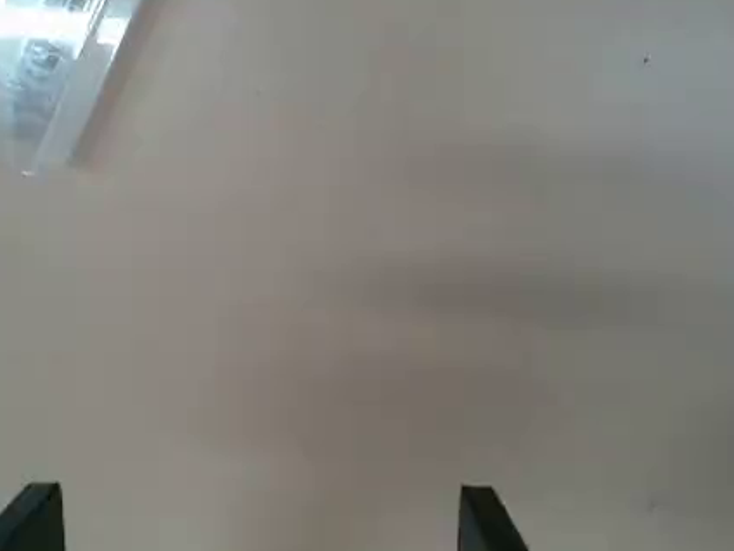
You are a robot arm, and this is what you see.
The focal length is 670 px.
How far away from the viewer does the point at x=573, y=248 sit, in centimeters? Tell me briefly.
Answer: Maybe 57.0 centimetres.
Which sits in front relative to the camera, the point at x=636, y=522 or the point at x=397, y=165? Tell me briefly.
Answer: The point at x=397, y=165 sits closer.
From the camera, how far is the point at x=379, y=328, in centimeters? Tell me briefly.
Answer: The point at x=379, y=328 sits about 57.3 centimetres away.
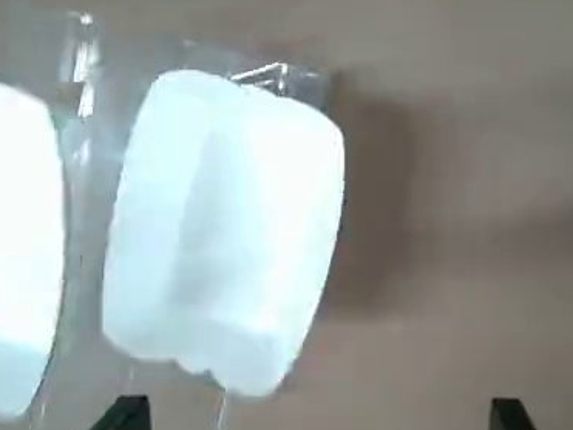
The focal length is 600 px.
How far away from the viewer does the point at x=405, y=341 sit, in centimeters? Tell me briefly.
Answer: Maybe 39.8 centimetres.
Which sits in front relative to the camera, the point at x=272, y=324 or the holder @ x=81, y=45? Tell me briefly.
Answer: The point at x=272, y=324 sits closer.
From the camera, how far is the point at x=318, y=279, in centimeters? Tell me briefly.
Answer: The point at x=318, y=279 sits about 28.4 centimetres away.
